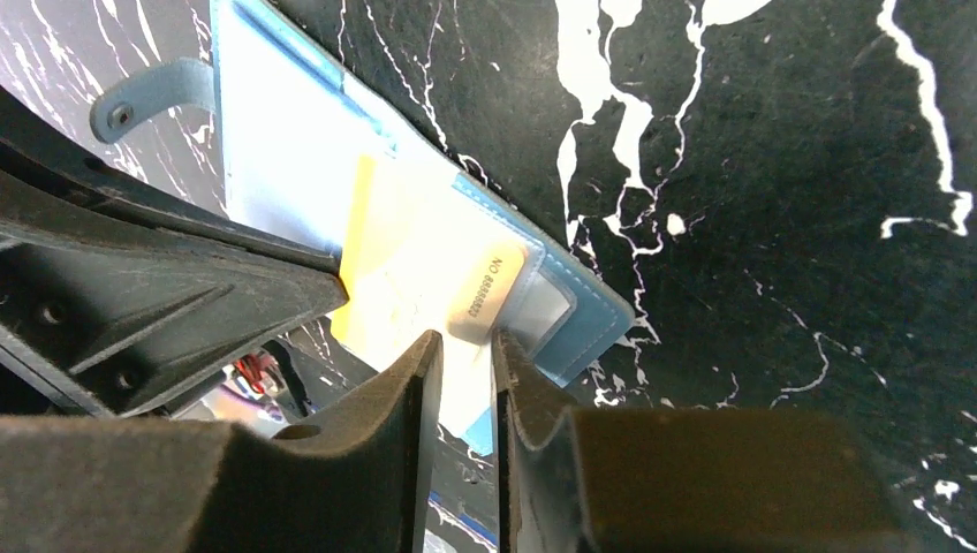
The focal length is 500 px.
(1) how far till the fingertips are even with the wallet
A) 1.2 cm
B) 4.3 cm
C) 2.3 cm
D) 0.7 cm
Solution: B
(2) What lateral offset separates the wallet from the gripper's fingertips?
A) right by 3.8 cm
B) left by 3.8 cm
Solution: B
